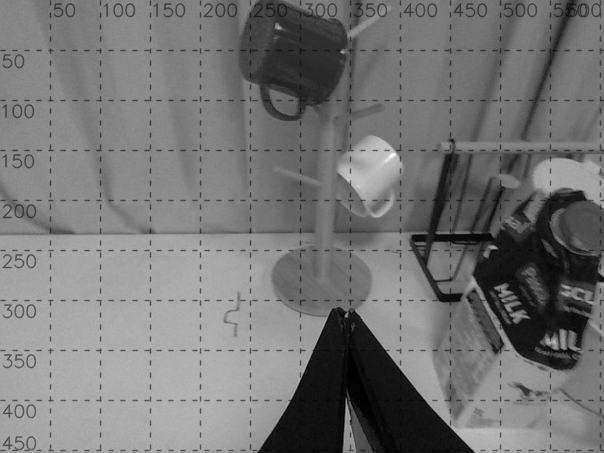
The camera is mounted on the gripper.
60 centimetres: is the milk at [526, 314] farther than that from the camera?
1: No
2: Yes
1

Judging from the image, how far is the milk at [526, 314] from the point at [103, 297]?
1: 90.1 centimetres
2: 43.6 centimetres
2

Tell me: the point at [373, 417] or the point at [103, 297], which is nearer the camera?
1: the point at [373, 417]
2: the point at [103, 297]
1

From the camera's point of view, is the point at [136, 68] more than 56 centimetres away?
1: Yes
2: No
2

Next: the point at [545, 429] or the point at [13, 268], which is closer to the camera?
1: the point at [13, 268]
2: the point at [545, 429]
2

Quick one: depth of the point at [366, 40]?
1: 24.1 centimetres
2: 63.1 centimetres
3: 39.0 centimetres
3

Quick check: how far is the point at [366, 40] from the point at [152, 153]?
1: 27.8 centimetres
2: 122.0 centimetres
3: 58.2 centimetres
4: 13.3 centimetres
1

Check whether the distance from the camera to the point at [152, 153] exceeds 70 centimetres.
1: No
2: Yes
1

